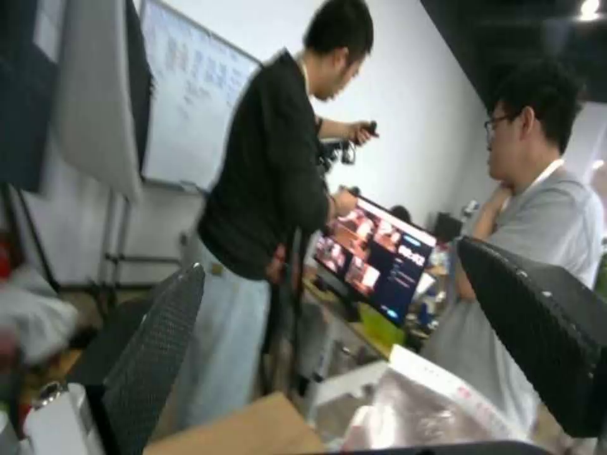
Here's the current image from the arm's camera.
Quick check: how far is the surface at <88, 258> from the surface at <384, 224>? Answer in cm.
Straight line: 200.3 cm.

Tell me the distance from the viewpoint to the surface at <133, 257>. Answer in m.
I'd estimate 2.312 m.

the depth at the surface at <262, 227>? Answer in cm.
91.2 cm from the camera.

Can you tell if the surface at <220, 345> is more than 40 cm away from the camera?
yes

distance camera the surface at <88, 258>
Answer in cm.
212.1 cm from the camera.

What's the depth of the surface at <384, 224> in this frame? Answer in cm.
Roughly 149.8 cm from the viewpoint.

